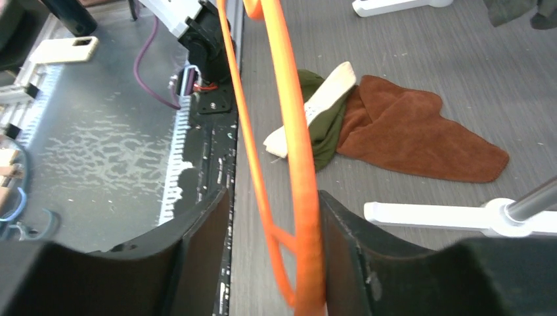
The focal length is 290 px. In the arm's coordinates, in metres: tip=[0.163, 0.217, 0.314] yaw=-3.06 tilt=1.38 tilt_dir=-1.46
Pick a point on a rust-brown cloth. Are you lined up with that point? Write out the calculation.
Rust-brown cloth: at (397, 135)
Spot straight below the gripper: (298, 273)
Error right in the picture ~ 0.162 m
Error up in the picture ~ 0.186 m
Picture right, in the arm's axes = (cos(yaw), sin(yaw)) = (cos(-3.06), sin(-3.06)) = (-0.997, -0.082)
Picture up, in the arm's axes = (-sin(yaw), cos(yaw)) = (0.082, -0.997)
Move = error right * picture right + error up * picture up = 0.162 * (-0.997, -0.082) + 0.186 * (0.082, -0.997) = (-0.146, -0.199) m
New position = tip + move = (0.163, 0.217) + (-0.146, -0.199) = (0.017, 0.018) m
Length of the move = sqrt((-0.146)**2 + (-0.199)**2) = 0.247 m
Lined up (within 0.02 m)? 0.247 >= 0.02, so no
